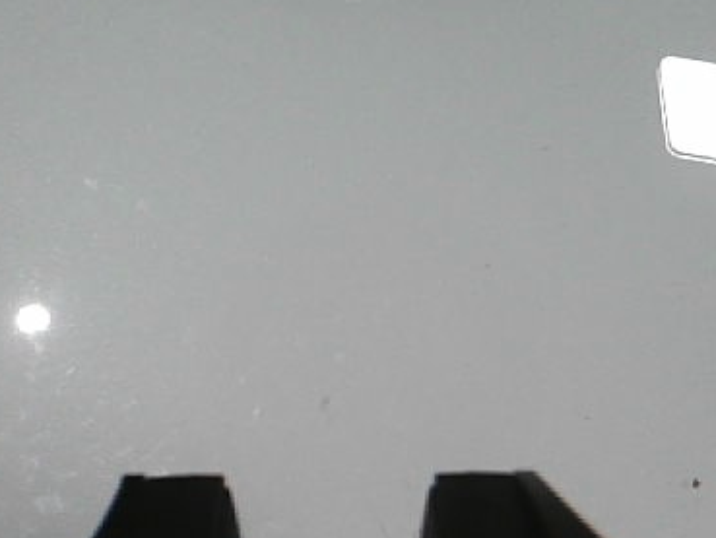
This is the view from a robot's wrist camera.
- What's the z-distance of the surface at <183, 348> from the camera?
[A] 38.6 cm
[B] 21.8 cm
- A
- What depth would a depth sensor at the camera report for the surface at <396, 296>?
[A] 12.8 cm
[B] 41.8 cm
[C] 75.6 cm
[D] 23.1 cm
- B
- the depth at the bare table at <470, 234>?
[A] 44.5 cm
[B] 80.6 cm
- A
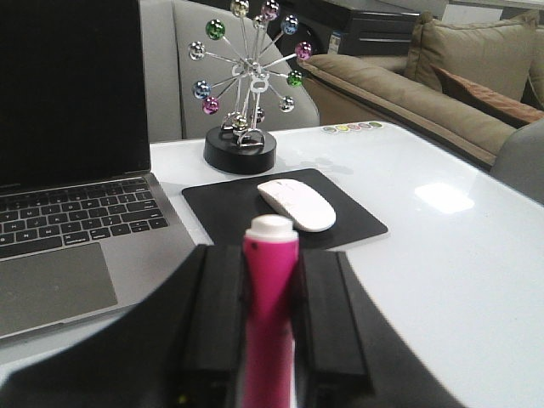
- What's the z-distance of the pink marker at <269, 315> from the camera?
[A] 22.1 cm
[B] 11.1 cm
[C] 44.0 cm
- B
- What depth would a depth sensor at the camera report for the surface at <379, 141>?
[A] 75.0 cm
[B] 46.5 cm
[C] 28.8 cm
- A
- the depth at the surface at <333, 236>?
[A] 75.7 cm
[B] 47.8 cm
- B
